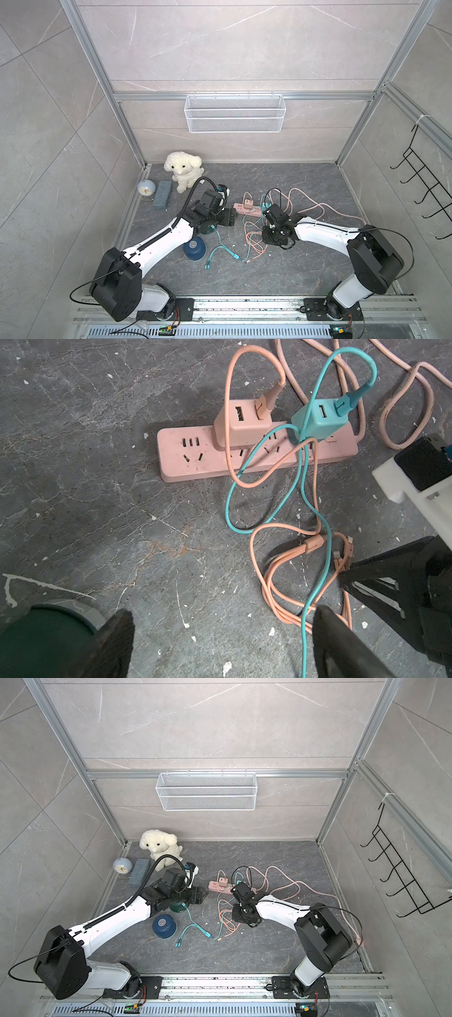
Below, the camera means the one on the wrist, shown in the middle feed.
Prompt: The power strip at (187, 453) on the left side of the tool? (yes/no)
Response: yes

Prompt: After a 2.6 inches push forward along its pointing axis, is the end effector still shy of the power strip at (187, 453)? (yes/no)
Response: yes

